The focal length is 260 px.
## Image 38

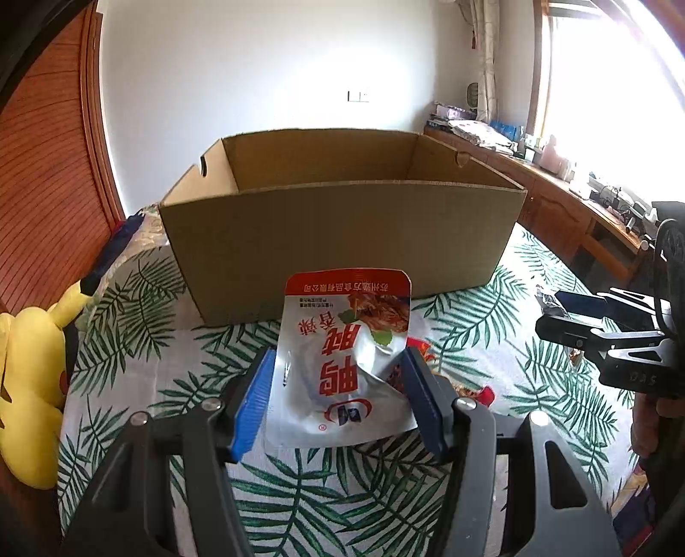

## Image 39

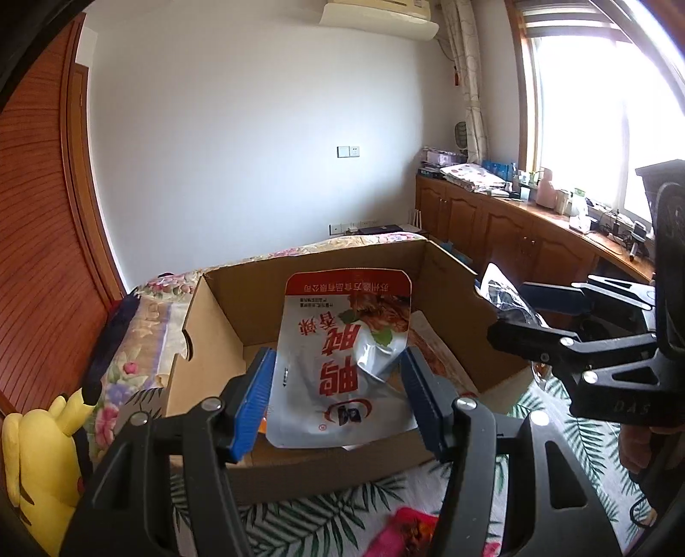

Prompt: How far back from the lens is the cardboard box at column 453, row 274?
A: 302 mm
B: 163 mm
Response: A

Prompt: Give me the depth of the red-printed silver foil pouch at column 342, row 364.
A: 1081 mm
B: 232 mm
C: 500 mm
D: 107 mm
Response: D

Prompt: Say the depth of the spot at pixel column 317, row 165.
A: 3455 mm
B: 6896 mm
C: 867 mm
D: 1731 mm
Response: D

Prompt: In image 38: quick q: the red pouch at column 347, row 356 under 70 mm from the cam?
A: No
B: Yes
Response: A

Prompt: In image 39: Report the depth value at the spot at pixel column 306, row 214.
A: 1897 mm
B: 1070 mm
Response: A

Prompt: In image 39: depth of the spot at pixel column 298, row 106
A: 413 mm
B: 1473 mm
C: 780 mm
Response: B

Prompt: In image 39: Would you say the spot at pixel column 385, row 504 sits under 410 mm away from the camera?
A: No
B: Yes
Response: B

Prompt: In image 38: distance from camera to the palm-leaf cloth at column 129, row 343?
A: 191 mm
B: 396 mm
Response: A

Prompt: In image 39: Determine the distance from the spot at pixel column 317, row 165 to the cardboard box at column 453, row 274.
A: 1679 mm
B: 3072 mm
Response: A

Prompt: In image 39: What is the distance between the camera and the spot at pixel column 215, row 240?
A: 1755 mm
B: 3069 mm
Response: A

